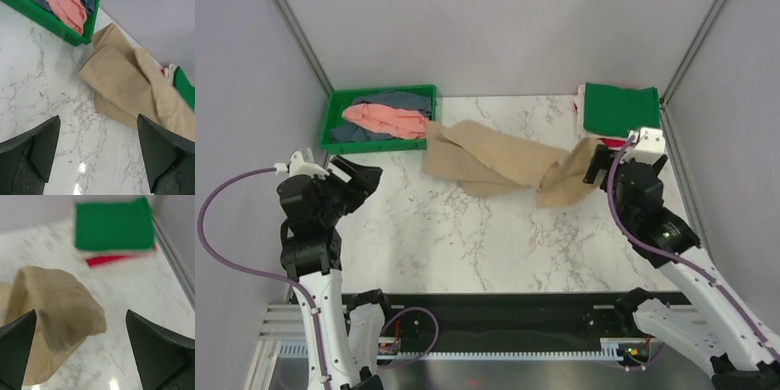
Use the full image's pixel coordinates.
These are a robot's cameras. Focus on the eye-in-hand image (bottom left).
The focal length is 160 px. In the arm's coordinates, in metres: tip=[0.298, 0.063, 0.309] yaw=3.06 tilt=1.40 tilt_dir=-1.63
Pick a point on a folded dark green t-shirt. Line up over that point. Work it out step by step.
Folded dark green t-shirt: at (114, 225)
Going straight down, the gripper lands at: (94, 359)
Offset right in the picture ≈ 0.080 m
Offset up in the picture ≈ 0.353 m
Picture right, in the arm's axes = (cos(yaw), sin(yaw)) = (cos(3.06), sin(3.06)) = (-0.997, 0.082)
Picture up, in the arm's axes = (-sin(yaw), cos(yaw)) = (-0.082, -0.997)
Move = offset right × picture right + offset up × picture up = 0.080 × (-0.997, 0.082) + 0.353 × (-0.082, -0.997) = (-0.109, -0.345) m
Target = tip + move = (0.298, 0.063) + (-0.109, -0.345) = (0.189, -0.282) m
Distance to move = √((-0.109)² + (-0.345)²) = 0.362 m
Already lined up (within 0.02 m)? 0.362 ≥ 0.02, so no
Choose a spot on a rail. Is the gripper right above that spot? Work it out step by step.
Rail: at (185, 288)
Going straight down, the gripper lands at: (94, 359)
Offset right in the picture ≈ 0.273 m
Offset up in the picture ≈ 0.184 m
Picture right, in the arm's axes = (cos(yaw), sin(yaw)) = (cos(3.06), sin(3.06)) = (-0.997, 0.082)
Picture up, in the arm's axes = (-sin(yaw), cos(yaw)) = (-0.082, -0.997)
Move = offset right × picture right + offset up × picture up = 0.273 × (-0.997, 0.082) + 0.184 × (-0.082, -0.997) = (-0.287, -0.161) m
Target = tip + move = (0.298, 0.063) + (-0.287, -0.161) = (0.011, -0.098) m
Distance to move = √((-0.287)² + (-0.161)²) = 0.329 m
Lined up (within 0.02 m)? 0.329 ≥ 0.02, so no
